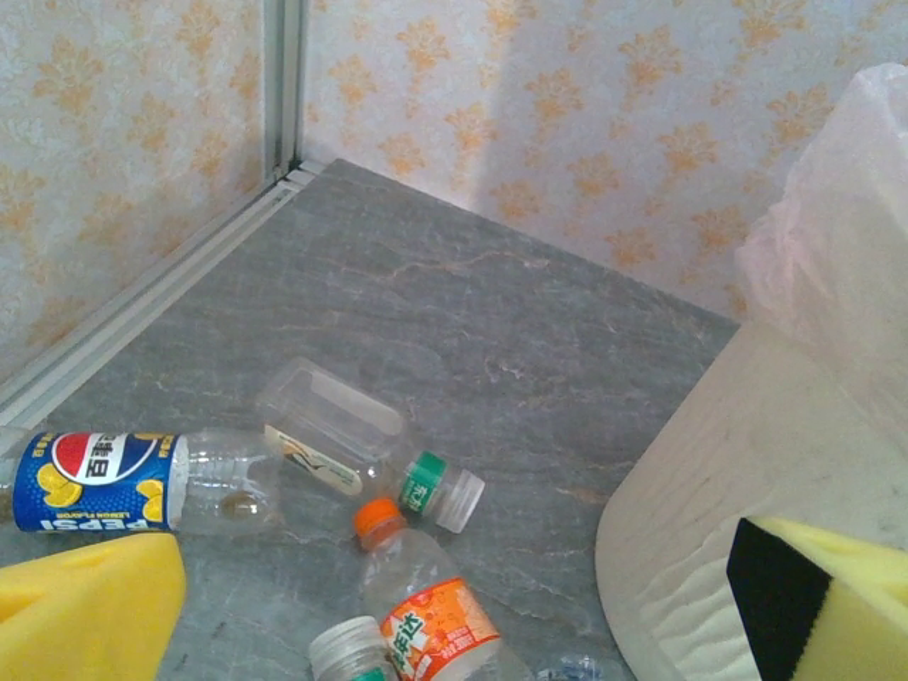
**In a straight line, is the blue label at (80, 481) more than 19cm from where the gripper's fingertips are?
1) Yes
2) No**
1

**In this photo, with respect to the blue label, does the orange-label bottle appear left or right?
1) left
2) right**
2

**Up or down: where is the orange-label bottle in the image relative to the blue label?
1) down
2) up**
1

